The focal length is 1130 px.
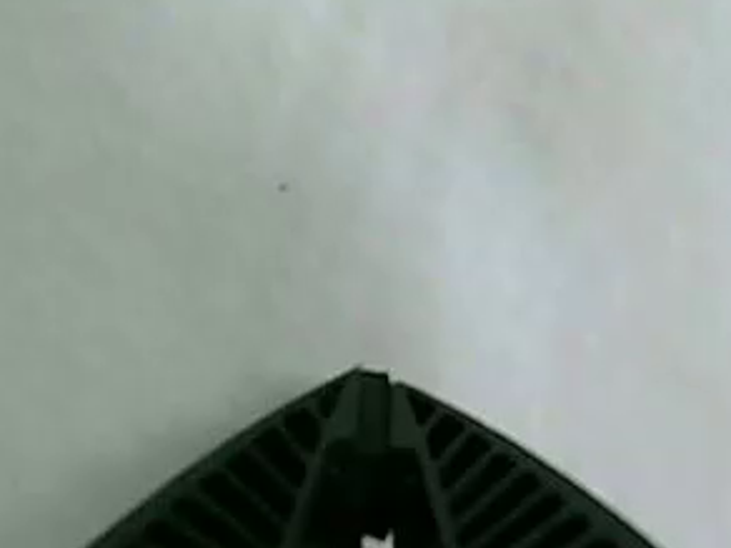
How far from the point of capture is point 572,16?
12.7cm

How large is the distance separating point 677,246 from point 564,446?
27 millimetres

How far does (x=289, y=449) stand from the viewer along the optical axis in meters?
0.12

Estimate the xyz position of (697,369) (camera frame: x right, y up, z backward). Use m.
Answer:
(0.038, -0.011, -0.129)

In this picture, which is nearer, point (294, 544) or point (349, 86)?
point (294, 544)

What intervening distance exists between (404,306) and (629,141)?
33 mm

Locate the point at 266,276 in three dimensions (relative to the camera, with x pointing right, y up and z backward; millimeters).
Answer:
(-12, 0, -136)

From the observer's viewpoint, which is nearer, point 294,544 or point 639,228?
point 294,544

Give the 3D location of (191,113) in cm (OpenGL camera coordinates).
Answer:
(-2.1, 1.9, -13.6)

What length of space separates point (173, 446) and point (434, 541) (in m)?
0.05

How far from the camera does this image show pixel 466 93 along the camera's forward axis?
5.13 inches

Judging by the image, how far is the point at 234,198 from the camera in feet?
0.45

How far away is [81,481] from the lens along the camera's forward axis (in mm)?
143

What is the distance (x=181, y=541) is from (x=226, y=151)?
5.2 centimetres

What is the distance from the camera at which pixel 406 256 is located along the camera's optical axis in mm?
133

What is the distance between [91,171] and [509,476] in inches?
2.55

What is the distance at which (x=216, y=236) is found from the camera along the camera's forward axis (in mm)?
137

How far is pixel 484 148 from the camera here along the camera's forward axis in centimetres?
13.0

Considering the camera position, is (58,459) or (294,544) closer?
(294,544)

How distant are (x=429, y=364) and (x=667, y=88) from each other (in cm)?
4.2

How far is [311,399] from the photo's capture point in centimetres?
12.5
